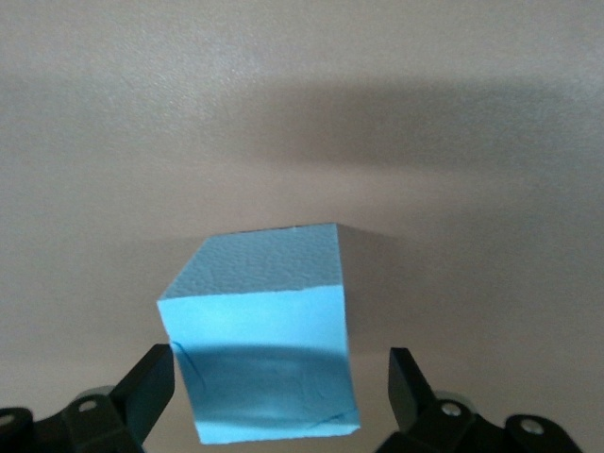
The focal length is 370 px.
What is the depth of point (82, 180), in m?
0.151
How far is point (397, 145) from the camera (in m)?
0.141
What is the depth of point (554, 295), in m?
0.158
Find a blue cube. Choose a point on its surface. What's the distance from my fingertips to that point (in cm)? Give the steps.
Where the fingertips would meet: pixel (282, 368), depth ≈ 16.4 cm
Blue cube: pixel (265, 334), depth ≈ 11.1 cm
Ahead = object depth - fingertip depth = 11.1 - 16.4 = -5.3 cm
Right of the fingertips ≈ -0.2 cm
Down from the fingertips ≈ -3.1 cm
Total distance = sqrt(ahead^2 + right^2 + down^2) = sqrt((-5.3)^2 + (-0.2)^2 + (-3.1)^2) = 6.1 cm
